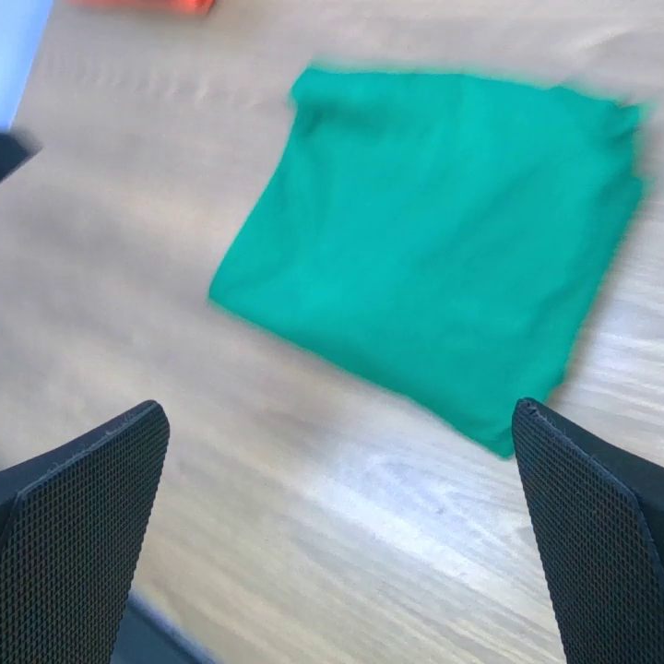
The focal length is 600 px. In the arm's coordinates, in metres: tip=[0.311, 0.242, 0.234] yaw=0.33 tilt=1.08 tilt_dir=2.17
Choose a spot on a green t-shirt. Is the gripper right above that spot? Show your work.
Green t-shirt: pixel (445, 235)
Going straight down, the gripper lands at: (527, 423)
Gap right in the image: about -0.032 m
Gap up in the image: about 0.106 m
Image right, in the arm's axes = (cos(yaw), sin(yaw)) = (cos(0.33), sin(0.33)) = (0.946, 0.324)
Image up, in the arm's axes = (-sin(yaw), cos(yaw)) = (-0.324, 0.946)
Move = gap right * image right + gap up * image up = -0.032 * (0.946, 0.324) + 0.106 * (-0.324, 0.946) = (-0.065, 0.090) m
Target = tip + move = (0.311, 0.242) + (-0.065, 0.090) = (0.246, 0.332) m
Distance to move = sqrt((-0.065)^2 + 0.090^2) = 0.111 m
Lined up (within 0.02 m)? 0.111 >= 0.02, so no
